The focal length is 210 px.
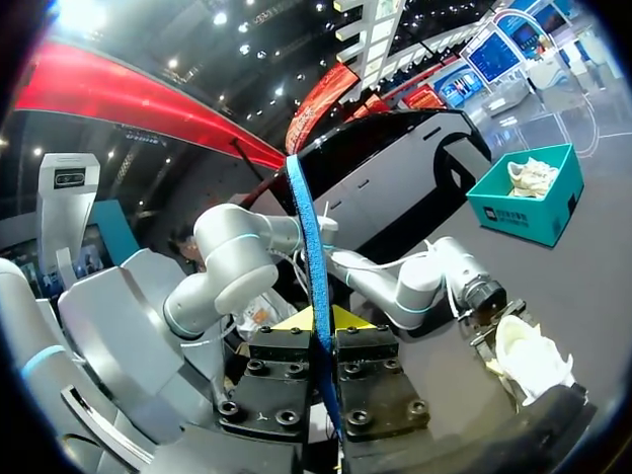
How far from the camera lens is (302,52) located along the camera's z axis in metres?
4.51

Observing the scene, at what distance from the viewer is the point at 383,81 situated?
5961 millimetres

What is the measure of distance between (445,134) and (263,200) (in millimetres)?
2583

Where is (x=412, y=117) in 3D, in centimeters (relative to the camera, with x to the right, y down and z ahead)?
(123.8, -152.2, 225.1)

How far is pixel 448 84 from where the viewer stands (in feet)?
16.26

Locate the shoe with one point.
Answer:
(531,357)

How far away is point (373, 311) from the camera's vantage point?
2.472 ft

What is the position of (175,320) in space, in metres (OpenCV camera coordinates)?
(-0.314, 0.189, 0.380)

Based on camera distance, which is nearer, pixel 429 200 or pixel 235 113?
pixel 429 200

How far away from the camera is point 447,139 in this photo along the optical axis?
7.332 ft

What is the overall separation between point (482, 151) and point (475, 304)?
10.156 ft

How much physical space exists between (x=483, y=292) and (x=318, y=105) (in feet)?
22.82

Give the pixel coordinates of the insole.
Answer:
[315,268]

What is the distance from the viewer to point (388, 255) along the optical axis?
265.8cm

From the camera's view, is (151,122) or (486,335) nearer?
(486,335)

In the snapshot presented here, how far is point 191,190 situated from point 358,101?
19.944ft

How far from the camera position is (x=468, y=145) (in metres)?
0.64

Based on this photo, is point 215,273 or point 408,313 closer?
point 215,273

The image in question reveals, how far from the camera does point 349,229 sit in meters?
2.62
